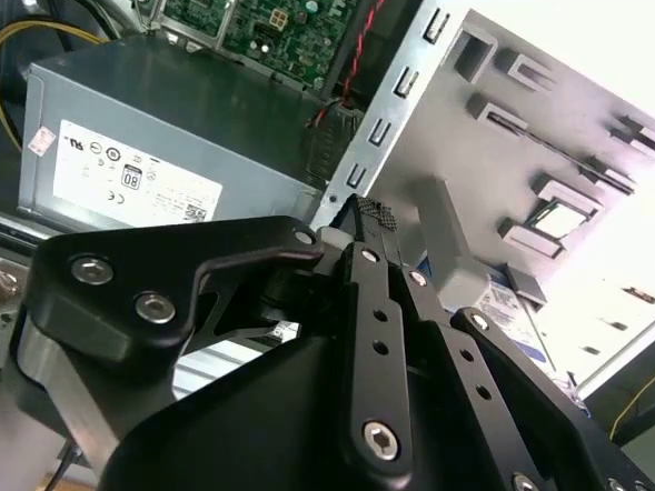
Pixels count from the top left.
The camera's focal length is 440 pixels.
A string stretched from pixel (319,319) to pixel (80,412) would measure 5.6 cm.
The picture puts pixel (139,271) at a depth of 7.8 cm.
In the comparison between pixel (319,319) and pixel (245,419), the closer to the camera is pixel (245,419).
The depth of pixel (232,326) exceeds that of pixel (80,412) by 3.7 cm.
